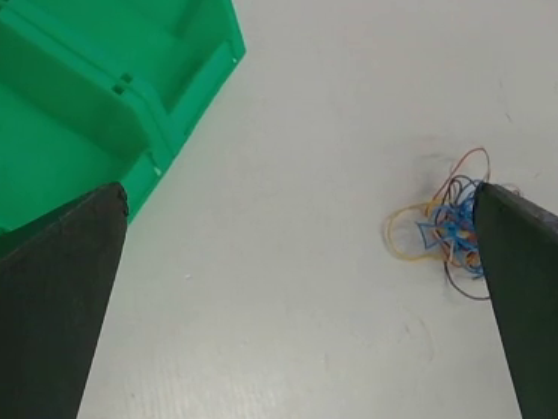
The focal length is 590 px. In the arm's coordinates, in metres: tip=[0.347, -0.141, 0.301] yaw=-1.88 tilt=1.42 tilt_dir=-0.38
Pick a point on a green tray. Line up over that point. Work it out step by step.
Green tray: at (26, 56)
Where the gripper would land: (118, 357)
Error right in the picture: about -0.094 m
Error up in the picture: about 0.167 m
Picture right, in the arm's axes = (cos(yaw), sin(yaw)) = (cos(-1.88), sin(-1.88)) = (-0.304, -0.953)
Picture up, in the arm's axes = (-sin(yaw), cos(yaw)) = (0.953, -0.304)
Move = error right * picture right + error up * picture up = -0.094 * (-0.304, -0.953) + 0.167 * (0.953, -0.304) = (0.188, 0.039) m
New position = tip + move = (0.347, -0.141) + (0.188, 0.039) = (0.535, -0.102) m
Length of the move = sqrt(0.188^2 + 0.039^2) = 0.192 m
Lined up to begin with (within 0.02 m)? 0.192 >= 0.02, so no
